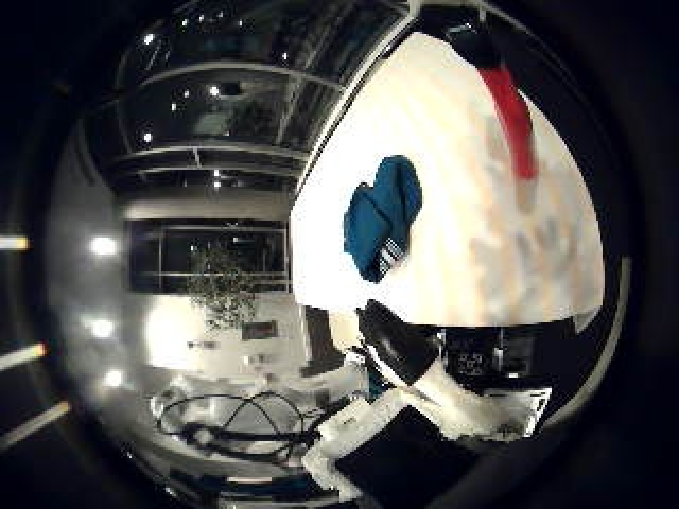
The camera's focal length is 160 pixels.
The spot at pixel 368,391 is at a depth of 15.4 inches.
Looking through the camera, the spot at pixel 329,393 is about 14.4 inches away.
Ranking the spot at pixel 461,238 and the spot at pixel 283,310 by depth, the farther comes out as the spot at pixel 283,310.
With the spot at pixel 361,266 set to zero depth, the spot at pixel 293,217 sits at 47.8 inches.
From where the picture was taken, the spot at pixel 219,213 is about 97.6 inches away.
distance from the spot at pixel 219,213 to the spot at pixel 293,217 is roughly 77.2 inches
